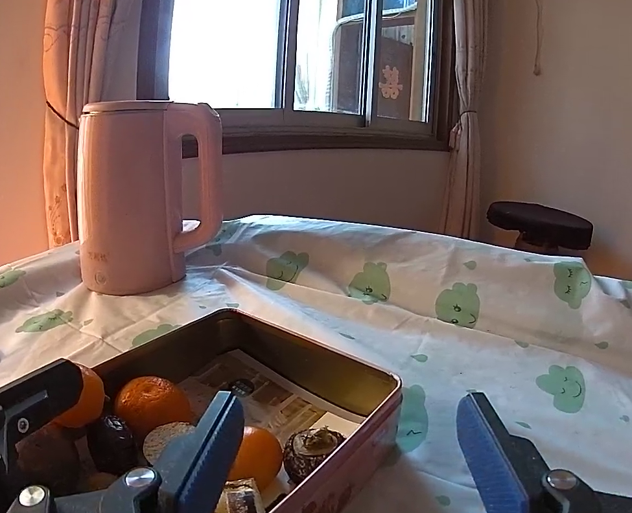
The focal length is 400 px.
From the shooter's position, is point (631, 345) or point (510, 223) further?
point (510, 223)

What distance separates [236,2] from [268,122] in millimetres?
501

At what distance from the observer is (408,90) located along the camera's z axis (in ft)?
6.86

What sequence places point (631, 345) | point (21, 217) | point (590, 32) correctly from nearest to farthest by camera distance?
point (631, 345) < point (21, 217) < point (590, 32)

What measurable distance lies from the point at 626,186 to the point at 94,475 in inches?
99.86

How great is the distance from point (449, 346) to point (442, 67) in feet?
7.36

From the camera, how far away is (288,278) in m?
0.43

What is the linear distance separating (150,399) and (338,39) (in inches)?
71.56

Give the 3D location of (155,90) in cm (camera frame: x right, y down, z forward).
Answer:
(-49.0, -51.0, 106.8)

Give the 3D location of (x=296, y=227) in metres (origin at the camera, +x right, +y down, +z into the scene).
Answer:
(-0.023, -0.034, 0.471)

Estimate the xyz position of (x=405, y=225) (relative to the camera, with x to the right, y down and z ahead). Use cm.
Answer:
(48.2, -17.1, 212.1)

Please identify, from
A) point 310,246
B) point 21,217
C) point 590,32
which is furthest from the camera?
point 590,32

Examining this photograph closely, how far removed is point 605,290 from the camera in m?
0.32

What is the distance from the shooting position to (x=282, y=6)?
4.454ft

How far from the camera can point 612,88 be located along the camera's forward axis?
169.3 cm

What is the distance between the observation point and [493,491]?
71mm

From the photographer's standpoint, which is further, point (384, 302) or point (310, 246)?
point (310, 246)

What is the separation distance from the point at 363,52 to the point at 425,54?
550 millimetres

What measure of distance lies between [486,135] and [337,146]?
4.158 ft

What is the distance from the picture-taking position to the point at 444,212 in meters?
2.35

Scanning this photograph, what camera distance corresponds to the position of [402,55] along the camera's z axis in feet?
6.48

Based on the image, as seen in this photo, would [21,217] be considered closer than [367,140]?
Yes

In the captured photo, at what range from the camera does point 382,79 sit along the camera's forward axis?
1892 millimetres
